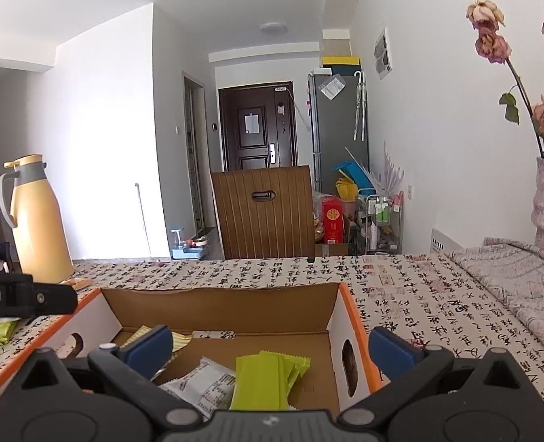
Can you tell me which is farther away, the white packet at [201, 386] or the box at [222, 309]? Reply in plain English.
In this photo, of the white packet at [201, 386] and the box at [222, 309], the more distant one is the box.

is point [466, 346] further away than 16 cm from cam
yes

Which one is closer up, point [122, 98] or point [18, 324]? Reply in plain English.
Between point [122, 98] and point [18, 324], the one more in the foreground is point [18, 324].

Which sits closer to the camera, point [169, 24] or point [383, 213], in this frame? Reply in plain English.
Of point [169, 24] and point [383, 213], the lower depth value goes to point [383, 213].

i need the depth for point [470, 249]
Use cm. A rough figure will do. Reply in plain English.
Point [470, 249] sits 57 cm from the camera.

